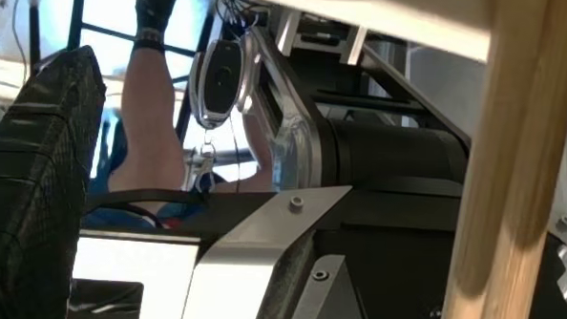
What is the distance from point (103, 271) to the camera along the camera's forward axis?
40.7cm

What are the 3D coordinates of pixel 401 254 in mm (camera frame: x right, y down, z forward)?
(80, 63, 430)

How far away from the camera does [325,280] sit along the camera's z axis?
1.424 ft

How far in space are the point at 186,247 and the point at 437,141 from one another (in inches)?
10.18

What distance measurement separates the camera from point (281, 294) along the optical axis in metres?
0.44

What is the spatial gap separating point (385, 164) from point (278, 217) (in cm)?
13.4

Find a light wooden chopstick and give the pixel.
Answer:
[514,127]

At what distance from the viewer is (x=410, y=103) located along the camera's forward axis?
2.086ft

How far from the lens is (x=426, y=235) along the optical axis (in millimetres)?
447

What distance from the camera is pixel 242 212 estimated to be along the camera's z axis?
42.4 cm

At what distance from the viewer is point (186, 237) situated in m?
0.40

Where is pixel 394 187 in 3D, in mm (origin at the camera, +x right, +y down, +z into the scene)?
(85, 20, 478)

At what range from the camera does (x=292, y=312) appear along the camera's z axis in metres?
0.46
